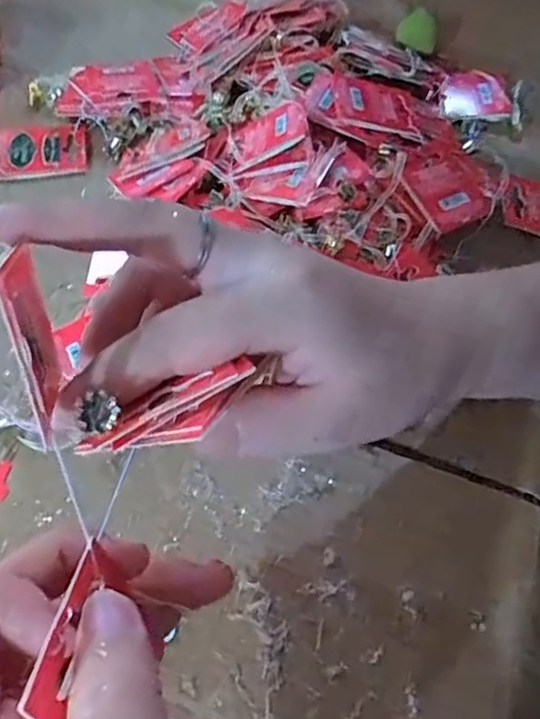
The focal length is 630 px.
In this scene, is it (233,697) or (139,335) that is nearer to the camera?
(139,335)

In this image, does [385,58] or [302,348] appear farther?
[385,58]

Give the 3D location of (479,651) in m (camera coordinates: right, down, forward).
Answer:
(0.093, 0.130, 0.284)

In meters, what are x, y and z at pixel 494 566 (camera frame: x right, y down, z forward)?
(0.109, 0.100, 0.307)

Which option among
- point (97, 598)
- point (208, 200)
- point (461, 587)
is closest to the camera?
point (97, 598)

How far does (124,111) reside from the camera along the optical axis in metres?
0.417

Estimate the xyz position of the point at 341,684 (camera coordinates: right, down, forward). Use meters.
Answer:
(0.031, 0.139, 0.273)

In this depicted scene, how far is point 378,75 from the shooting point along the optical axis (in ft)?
1.430

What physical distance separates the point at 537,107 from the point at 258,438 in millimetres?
393

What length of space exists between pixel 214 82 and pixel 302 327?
0.311 m

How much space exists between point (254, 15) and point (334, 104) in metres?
0.113

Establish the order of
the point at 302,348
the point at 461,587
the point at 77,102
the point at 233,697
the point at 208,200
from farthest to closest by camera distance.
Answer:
the point at 77,102, the point at 208,200, the point at 461,587, the point at 233,697, the point at 302,348

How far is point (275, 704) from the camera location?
10.52 inches

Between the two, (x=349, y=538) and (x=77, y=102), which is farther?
(x=77, y=102)

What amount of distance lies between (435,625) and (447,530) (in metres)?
0.046

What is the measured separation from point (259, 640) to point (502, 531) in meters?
0.132

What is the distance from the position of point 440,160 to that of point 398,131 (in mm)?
34

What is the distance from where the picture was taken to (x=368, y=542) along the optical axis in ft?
1.002

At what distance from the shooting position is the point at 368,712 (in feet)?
0.880

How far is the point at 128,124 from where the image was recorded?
422 mm

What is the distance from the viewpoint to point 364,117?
0.393 m

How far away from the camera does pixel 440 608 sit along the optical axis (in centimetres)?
29.2

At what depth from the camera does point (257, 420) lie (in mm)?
194
